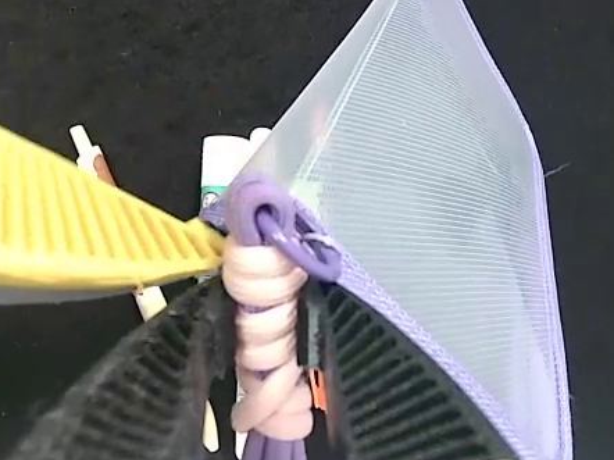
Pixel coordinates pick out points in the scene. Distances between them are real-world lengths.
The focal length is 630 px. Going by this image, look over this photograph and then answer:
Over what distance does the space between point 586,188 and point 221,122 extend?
197 mm

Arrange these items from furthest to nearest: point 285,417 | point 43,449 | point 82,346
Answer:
1. point 82,346
2. point 285,417
3. point 43,449

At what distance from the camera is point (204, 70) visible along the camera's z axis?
28.2 centimetres

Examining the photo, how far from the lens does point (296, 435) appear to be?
130 millimetres

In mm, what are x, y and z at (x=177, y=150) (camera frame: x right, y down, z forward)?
(-57, -35, 276)

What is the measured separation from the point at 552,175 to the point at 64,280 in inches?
11.43

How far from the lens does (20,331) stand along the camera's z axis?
25.4 centimetres

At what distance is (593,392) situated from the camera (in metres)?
0.327

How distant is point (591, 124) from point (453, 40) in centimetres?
9.6

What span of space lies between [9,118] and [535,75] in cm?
25.6

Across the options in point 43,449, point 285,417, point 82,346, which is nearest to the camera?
point 43,449

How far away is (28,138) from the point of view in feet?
0.852

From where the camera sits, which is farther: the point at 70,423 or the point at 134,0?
the point at 134,0

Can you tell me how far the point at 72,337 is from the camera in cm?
25.9

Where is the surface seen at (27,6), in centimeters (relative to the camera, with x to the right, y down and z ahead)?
(-11.6, -9.3, 26.2)

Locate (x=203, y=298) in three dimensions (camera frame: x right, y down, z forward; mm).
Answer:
(-20, 13, 122)

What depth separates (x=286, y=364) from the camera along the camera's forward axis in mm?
128

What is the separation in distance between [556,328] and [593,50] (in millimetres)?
153

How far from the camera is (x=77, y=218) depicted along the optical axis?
100 millimetres

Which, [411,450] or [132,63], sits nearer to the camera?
[411,450]

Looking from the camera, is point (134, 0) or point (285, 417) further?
point (134, 0)

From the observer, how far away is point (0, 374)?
0.823 feet
